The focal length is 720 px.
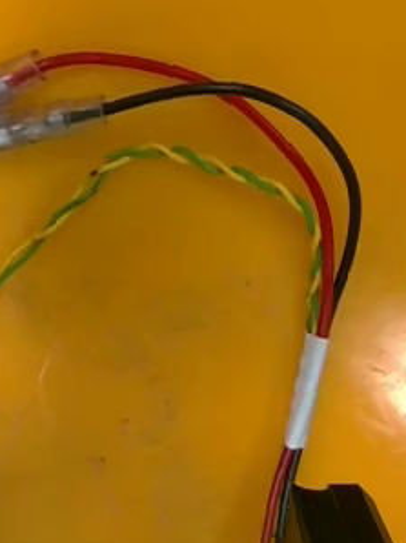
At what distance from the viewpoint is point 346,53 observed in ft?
0.386

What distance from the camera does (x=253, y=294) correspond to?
0.443 feet

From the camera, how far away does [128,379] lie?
0.457 feet

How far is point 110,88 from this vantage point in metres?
0.114

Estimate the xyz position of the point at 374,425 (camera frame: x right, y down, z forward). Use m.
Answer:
(0.033, 0.030, 0.153)

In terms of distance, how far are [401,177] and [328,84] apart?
0.073 feet

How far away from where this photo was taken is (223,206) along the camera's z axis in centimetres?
12.7

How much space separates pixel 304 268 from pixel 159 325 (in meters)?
0.028

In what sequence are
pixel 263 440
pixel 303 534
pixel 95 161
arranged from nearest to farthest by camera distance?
pixel 303 534 < pixel 95 161 < pixel 263 440

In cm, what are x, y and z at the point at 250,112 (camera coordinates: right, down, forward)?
(0.8, -2.7, 11.9)

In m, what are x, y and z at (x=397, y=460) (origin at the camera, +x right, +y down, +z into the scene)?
(0.039, 0.037, 0.157)

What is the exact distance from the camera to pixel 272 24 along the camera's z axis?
113 millimetres

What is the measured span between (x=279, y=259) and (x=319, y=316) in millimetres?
14

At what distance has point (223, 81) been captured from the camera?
11.6 centimetres

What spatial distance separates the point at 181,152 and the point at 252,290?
30 millimetres

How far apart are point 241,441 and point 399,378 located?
0.109 ft

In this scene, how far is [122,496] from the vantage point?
152mm

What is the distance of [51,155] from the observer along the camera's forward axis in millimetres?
117

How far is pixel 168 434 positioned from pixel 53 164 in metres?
0.059

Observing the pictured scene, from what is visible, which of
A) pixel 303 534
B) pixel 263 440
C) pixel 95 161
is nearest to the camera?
pixel 303 534

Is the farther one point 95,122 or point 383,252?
point 383,252

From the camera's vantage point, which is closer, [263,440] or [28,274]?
[28,274]

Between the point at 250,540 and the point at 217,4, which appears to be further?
the point at 250,540
